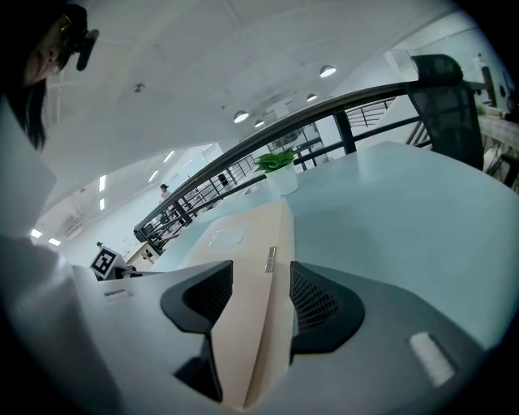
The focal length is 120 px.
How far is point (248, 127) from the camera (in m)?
5.224
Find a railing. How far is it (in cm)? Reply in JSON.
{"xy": [177, 207], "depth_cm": 100.6}
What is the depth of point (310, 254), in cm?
18.3
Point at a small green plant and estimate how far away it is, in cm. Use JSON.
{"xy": [269, 163], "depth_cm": 36.8}
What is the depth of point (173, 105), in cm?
220.3
